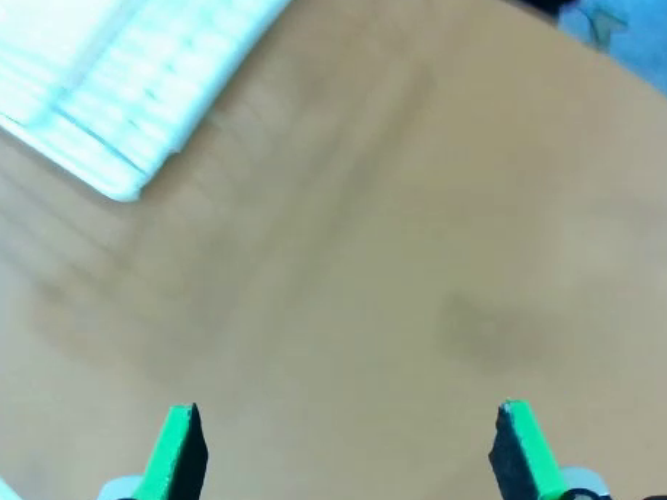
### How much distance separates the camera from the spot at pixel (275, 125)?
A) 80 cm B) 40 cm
B

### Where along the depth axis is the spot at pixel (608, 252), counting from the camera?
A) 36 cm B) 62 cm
A

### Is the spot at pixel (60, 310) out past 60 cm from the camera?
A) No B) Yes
A

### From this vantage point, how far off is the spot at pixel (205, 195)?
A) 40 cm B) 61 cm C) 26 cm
A

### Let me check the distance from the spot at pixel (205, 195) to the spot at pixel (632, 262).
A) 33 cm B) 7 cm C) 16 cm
A

